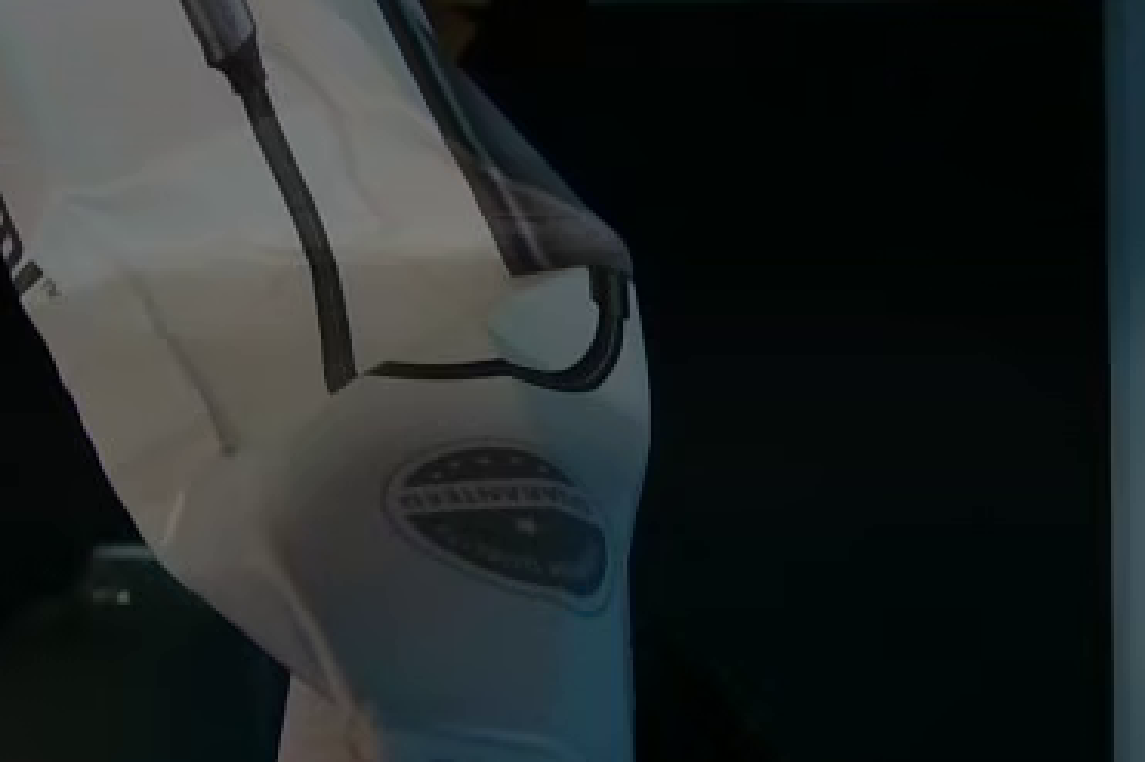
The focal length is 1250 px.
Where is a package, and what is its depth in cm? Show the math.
Location: (334, 319)
Endpoints: (141, 529), (630, 307)
Span in pixels = √((630 − 141)² + (529 − 307)²) = 537 px
Physical span ≈ 4.5 cm
Distance = focal length × physical span / span in pixels = 1250 × 4.5 / 537 = 10.5 cm
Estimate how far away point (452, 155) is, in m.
0.113
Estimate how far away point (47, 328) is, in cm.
11.0
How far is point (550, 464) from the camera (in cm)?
8.5
